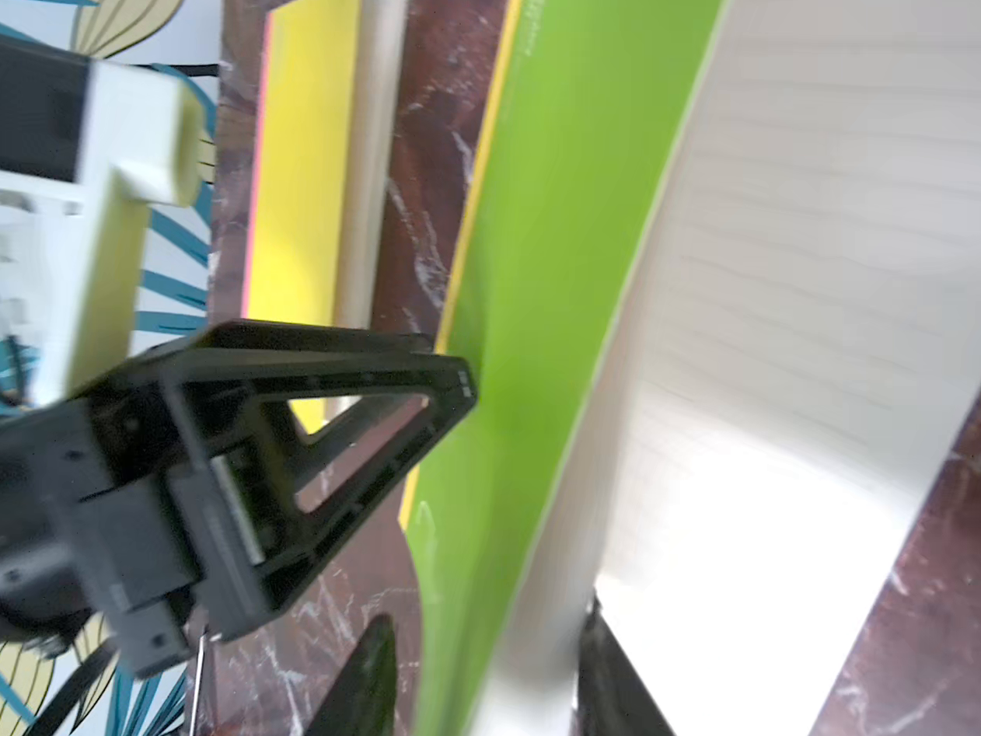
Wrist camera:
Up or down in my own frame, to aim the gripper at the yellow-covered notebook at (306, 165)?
Up.
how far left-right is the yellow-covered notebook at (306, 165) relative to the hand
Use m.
0.098 m to the left.
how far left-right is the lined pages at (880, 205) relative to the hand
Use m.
0.083 m to the right.
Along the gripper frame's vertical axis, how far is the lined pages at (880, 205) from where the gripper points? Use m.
0.063 m up.
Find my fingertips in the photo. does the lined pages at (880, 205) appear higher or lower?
Higher.
